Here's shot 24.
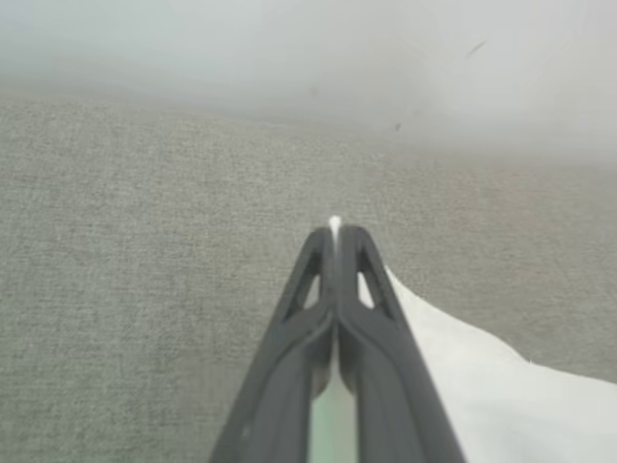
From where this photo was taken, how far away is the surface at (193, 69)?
388 millimeters
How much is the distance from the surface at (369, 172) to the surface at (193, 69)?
197 millimeters
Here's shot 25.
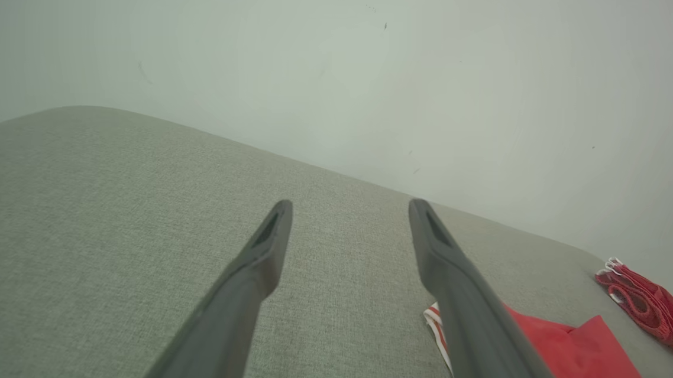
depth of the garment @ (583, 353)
252 millimeters
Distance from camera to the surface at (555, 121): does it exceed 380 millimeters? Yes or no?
yes
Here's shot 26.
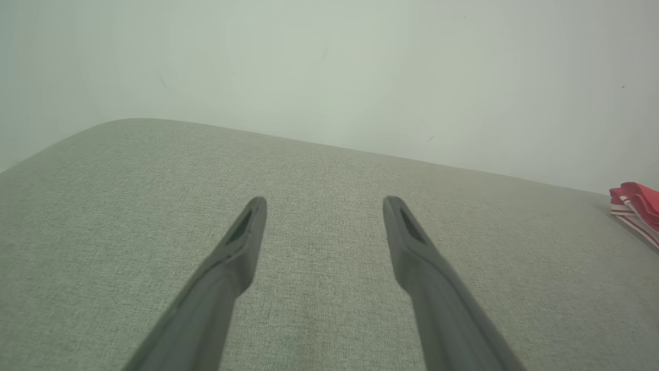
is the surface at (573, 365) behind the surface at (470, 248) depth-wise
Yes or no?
no
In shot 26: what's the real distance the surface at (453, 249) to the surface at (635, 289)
204 millimeters
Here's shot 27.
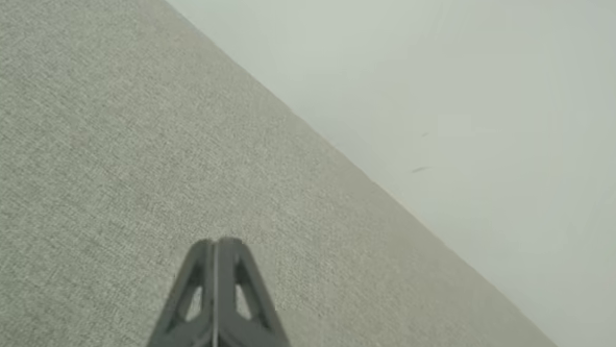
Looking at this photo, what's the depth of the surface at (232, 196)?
273 millimeters
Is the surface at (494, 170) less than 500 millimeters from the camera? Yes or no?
no
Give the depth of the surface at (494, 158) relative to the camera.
676 millimeters
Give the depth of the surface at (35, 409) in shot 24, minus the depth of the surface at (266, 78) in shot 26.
-455 millimeters
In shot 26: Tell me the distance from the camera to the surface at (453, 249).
283 millimeters
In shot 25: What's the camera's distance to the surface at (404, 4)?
512 millimeters
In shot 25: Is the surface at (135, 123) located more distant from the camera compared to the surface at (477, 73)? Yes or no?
no
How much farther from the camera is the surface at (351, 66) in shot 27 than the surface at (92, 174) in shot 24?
424 millimeters
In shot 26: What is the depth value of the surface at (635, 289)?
285 millimeters
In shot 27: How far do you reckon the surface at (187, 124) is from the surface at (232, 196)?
53 millimeters
